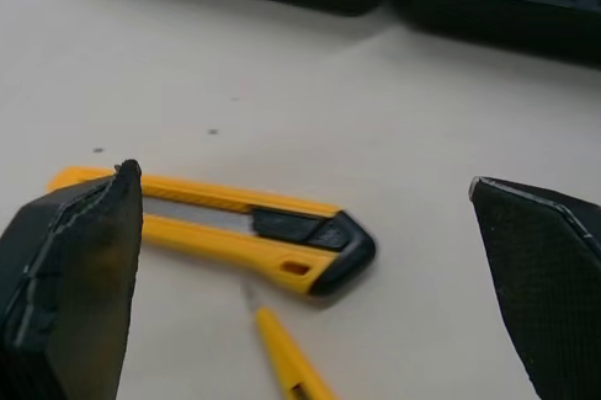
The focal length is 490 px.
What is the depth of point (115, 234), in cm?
8.2
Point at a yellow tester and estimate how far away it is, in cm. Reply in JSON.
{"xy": [302, 244], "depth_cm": 18.9}
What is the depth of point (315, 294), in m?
0.182
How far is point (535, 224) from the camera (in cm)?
7.7
